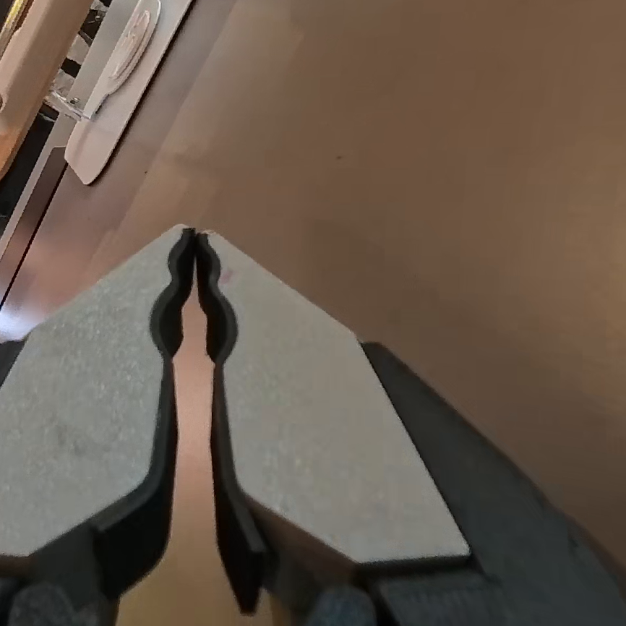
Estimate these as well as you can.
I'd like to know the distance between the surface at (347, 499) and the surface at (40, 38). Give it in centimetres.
Roughly 33.6 cm
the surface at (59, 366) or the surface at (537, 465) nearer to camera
The surface at (59, 366)
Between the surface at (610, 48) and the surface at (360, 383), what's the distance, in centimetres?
Roughly 10.4 cm
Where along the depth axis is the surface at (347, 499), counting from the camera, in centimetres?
Roughly 7.4 cm
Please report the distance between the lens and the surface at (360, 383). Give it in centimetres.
Roughly 9.2 cm
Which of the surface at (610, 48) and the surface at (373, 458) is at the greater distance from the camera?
The surface at (610, 48)
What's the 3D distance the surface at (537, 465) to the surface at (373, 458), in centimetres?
Roughly 5.4 cm
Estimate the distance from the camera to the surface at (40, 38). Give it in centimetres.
Roughly 30.6 cm
